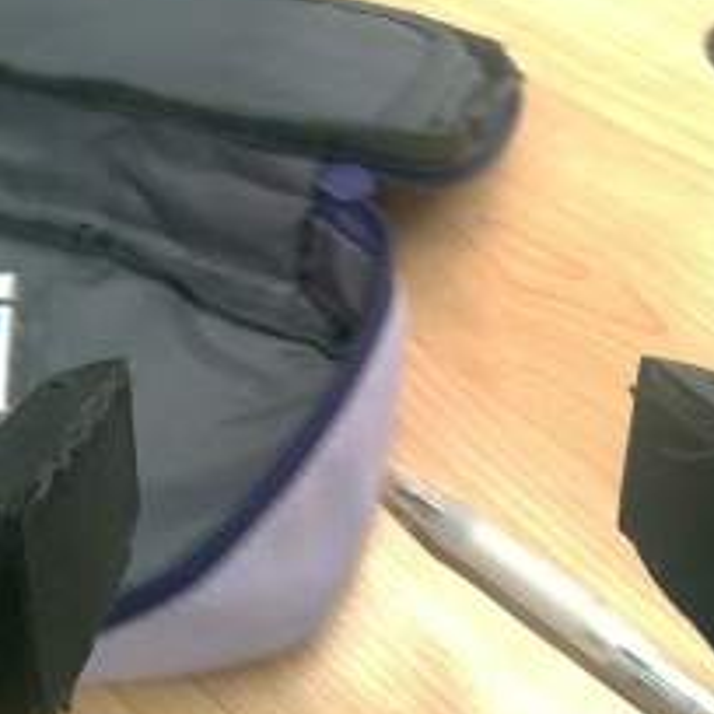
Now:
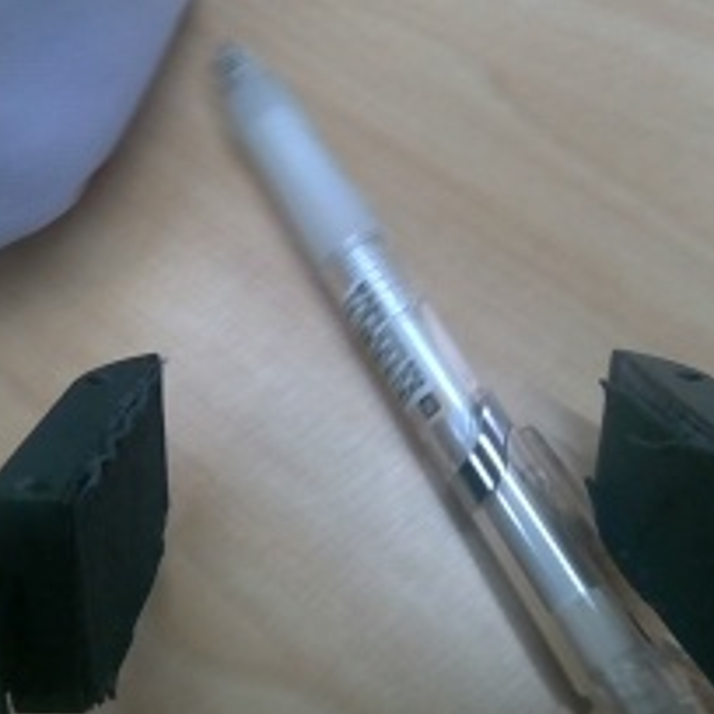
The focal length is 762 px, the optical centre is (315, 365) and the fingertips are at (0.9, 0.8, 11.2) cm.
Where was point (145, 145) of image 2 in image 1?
[362, 558]
